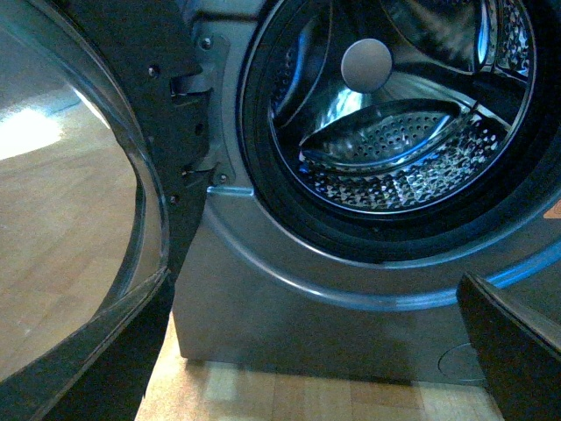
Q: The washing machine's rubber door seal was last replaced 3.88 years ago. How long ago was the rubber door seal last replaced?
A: The rubber door seal was last replaced 3.88 years ago.
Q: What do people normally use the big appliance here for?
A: It is normally used for washing clothes and other laundry.
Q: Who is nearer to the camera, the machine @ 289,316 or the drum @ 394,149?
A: machine
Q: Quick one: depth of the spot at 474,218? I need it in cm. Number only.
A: 44.5
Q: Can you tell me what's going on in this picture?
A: A robot's gripper is in front of a front-loading washing machine with its round door swung open, showing the empty metal drum, above a wooden floor.
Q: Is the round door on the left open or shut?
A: Wide open
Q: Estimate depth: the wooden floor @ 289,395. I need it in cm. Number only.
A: 59.1
